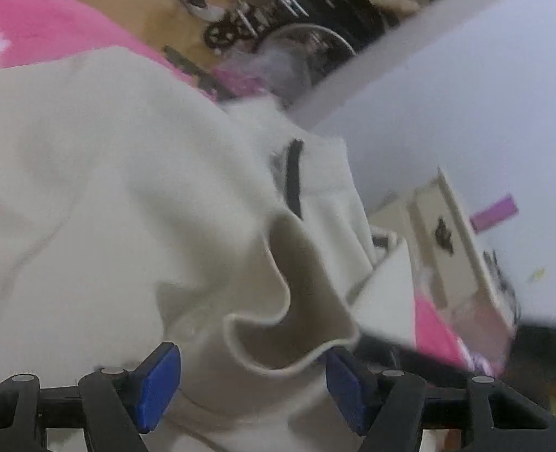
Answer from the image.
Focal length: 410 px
Of pixel (402, 195) and pixel (511, 35), the more distant from the viewpoint is pixel (402, 195).
In this image, the depth of pixel (509, 241) is roughly 129 cm.
From pixel (309, 170) to pixel (497, 86) it is 106 cm.
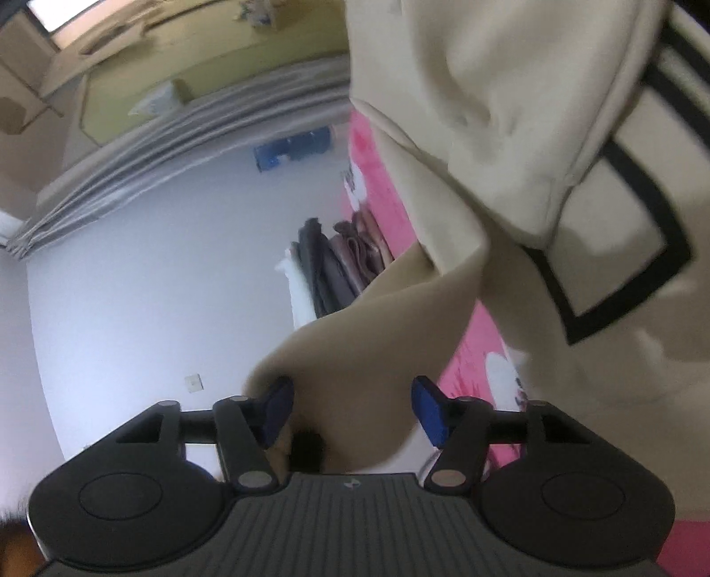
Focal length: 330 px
Of pixel (244, 419) and pixel (181, 50), the more distant from the viewpoint is pixel (181, 50).
In this image, the depth of pixel (226, 237) is roughly 140 cm.
From pixel (174, 137) to pixel (81, 217) it is 72 cm.
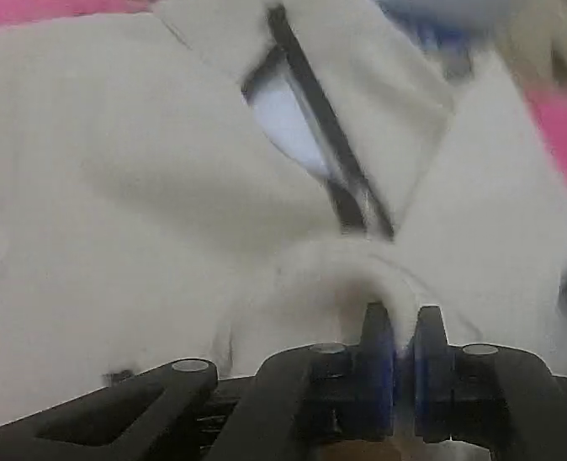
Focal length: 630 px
Of pixel (41, 156) and pixel (287, 123), the more distant from the viewpoint is pixel (287, 123).
In this image, the depth of pixel (418, 106) is roughly 44 cm.
From pixel (409, 46) to pixel (287, 123) it is 13 cm.
